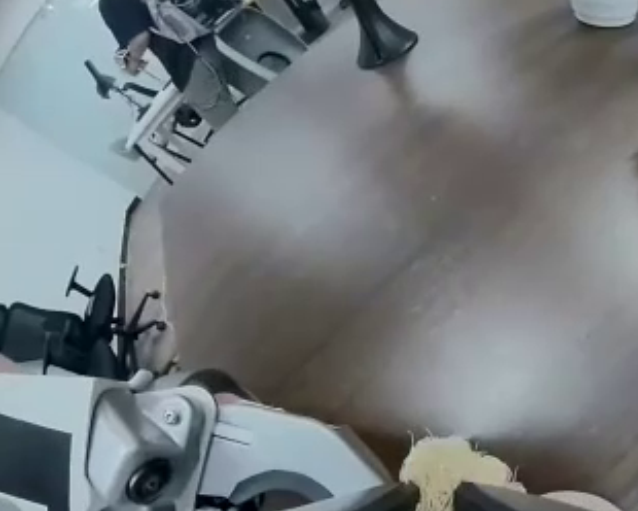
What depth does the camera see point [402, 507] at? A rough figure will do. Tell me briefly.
Along the camera's viewing axis, point [402, 507] is 8 centimeters out.

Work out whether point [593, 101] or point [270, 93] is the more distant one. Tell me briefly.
Of point [593, 101] and point [270, 93], the one farther from the camera is point [270, 93].

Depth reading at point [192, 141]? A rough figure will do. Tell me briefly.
Seen from the camera, point [192, 141] lies at a depth of 330 centimeters.

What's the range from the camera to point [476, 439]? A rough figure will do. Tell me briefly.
The depth of point [476, 439] is 15 centimeters.

